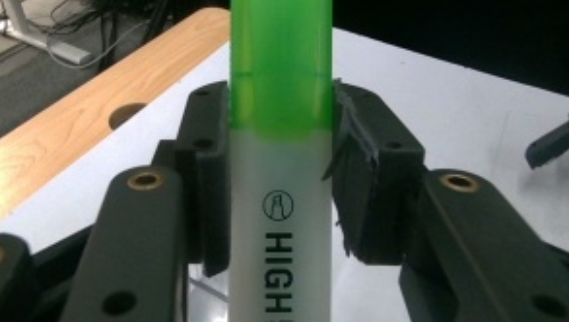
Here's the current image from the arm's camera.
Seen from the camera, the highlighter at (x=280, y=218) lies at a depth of 10.2 centimetres.
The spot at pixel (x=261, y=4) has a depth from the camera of 9.8 centimetres.
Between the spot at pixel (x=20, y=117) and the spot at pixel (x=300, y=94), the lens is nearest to the spot at pixel (x=300, y=94).
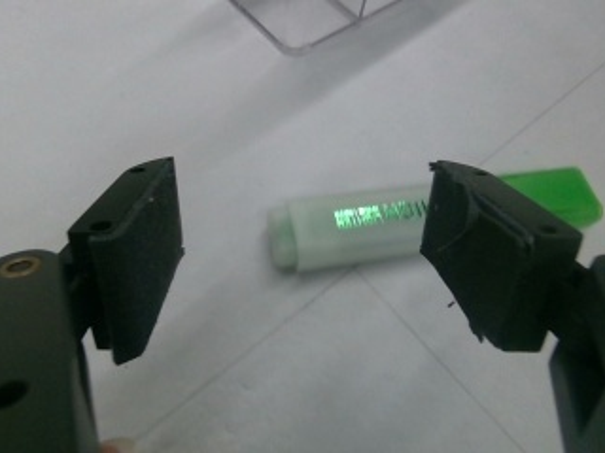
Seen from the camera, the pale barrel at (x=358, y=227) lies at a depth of 14.0 centimetres.
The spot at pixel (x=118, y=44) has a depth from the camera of 18.3 centimetres.
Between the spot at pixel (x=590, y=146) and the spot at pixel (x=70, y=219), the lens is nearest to the spot at pixel (x=70, y=219).
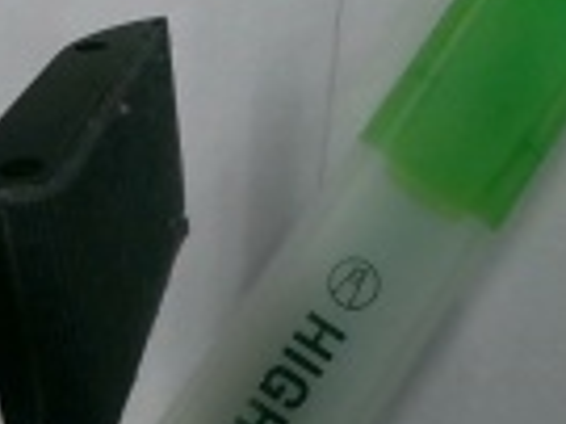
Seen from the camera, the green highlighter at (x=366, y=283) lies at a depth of 12.6 centimetres.
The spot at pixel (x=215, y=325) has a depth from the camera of 14.1 centimetres.
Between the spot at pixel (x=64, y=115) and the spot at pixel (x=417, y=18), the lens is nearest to the spot at pixel (x=64, y=115).
